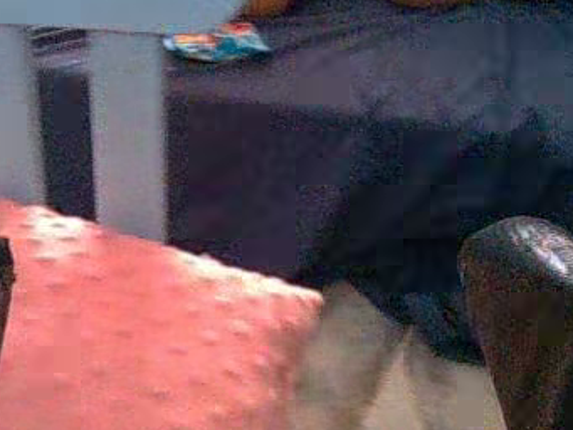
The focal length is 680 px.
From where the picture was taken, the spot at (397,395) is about 76.6 cm away.
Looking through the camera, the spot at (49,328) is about 33.5 cm away.
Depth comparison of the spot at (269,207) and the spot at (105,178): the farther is the spot at (269,207).
